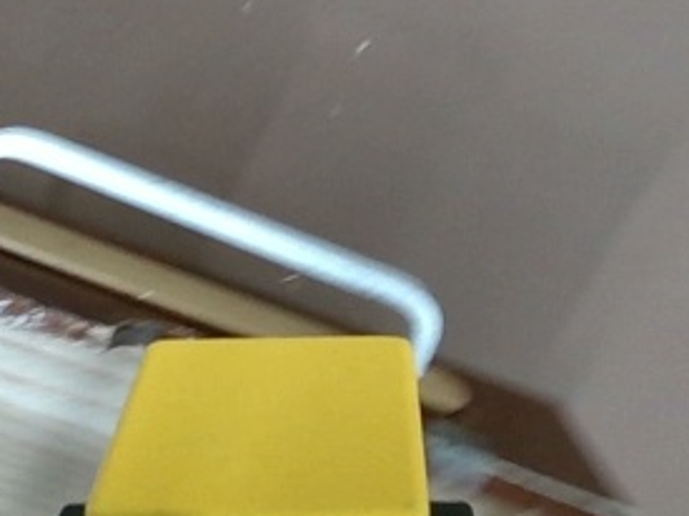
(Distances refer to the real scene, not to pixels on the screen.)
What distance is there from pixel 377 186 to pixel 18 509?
21.3 cm

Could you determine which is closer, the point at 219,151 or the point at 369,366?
the point at 369,366

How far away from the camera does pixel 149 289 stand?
12.22 inches

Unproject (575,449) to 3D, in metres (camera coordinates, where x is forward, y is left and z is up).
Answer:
(0.357, -0.083, -0.069)

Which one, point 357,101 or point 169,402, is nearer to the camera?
point 169,402

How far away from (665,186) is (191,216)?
271 mm

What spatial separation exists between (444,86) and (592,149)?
0.08m

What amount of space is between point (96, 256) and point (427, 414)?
0.12 meters

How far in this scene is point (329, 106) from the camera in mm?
449

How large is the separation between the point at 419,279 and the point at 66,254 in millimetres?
223

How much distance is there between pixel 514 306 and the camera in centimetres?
50.0

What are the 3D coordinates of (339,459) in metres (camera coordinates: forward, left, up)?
(0.147, 0.001, -0.030)

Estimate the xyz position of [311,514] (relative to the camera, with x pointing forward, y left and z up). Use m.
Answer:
(0.137, 0.005, -0.035)

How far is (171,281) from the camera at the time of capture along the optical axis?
322mm

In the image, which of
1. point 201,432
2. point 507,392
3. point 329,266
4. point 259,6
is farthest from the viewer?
point 259,6

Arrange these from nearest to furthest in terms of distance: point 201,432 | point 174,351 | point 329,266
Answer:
1. point 201,432
2. point 174,351
3. point 329,266

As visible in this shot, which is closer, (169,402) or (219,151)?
(169,402)

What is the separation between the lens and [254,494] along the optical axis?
0.14 meters

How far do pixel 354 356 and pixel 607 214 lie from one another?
339mm

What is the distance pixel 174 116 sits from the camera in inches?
17.47

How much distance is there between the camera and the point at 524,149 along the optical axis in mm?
466

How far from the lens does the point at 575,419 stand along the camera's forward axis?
53.1 cm

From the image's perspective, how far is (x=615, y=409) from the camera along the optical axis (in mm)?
532
